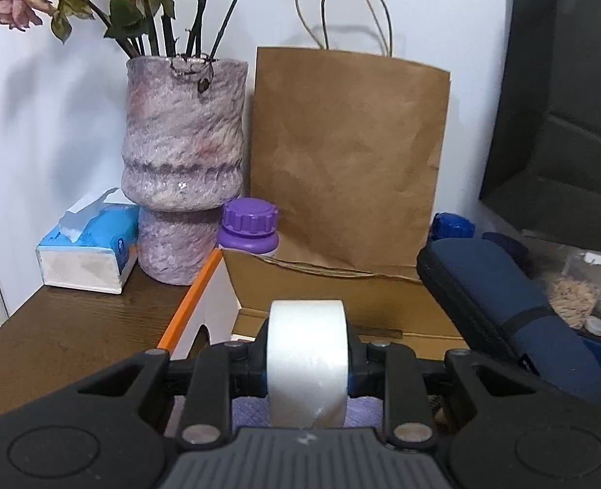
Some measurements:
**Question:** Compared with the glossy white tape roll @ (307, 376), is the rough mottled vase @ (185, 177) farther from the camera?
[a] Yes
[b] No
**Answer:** a

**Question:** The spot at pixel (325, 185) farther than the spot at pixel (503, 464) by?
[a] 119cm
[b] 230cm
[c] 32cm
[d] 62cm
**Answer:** c

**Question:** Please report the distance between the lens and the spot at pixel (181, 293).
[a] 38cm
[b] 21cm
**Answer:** a

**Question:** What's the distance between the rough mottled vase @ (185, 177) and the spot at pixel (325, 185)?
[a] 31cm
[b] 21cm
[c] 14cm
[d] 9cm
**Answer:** c

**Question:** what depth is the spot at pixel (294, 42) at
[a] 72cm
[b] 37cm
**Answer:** b

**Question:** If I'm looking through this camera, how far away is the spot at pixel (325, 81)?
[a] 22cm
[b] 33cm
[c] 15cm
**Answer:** b

